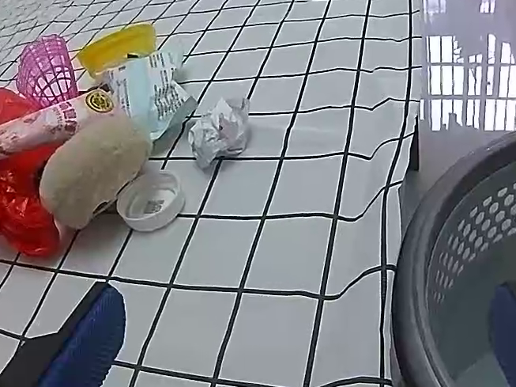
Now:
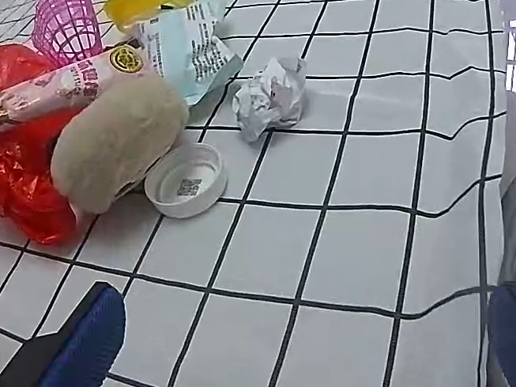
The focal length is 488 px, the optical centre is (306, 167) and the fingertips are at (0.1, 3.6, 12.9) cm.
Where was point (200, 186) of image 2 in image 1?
[162, 205]
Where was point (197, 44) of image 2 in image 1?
[158, 88]
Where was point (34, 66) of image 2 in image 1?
[20, 106]
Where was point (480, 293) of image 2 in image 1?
[380, 271]
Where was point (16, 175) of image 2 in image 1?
[10, 197]
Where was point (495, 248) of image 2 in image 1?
[394, 239]
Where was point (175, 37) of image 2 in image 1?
[139, 82]
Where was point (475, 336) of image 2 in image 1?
[376, 304]
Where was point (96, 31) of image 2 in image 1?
[72, 77]
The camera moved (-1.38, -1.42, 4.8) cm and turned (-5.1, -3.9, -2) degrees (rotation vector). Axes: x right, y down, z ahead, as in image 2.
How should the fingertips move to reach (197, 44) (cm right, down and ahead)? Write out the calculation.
Match in image 1: (158, 88)
Lens distortion: small
With the camera's turn undone = (158, 88) rotated by (5.1, 3.9, 2) degrees = (195, 40)
Disparity in y = 40 - 44 = -4 px, too small to triangulate
Depth ≈ 27.5 cm
Right of the camera ≈ -6.4 cm
Down from the camera ≈ -7.2 cm
From the fingertips = (right, down, depth) - fingertips = (-6.4, -7.2, 27.5) - (0.1, 3.6, 12.9) = (-6.5, -10.8, 14.6) cm
Would the fingertips close on that exact spot? no
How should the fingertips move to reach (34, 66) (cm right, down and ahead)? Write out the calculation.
Match in image 1: (20, 106)
Lens distortion: too large to triangulate
Depth ≈ 25.2 cm
Right of the camera ≈ -16.1 cm
Down from the camera ≈ -6.0 cm
From the fingertips = (right, down, depth) - fingertips = (-16.1, -6.0, 25.2) - (0.1, 3.6, 12.9) = (-16.2, -9.6, 12.3) cm
Would the fingertips close on that exact spot? no
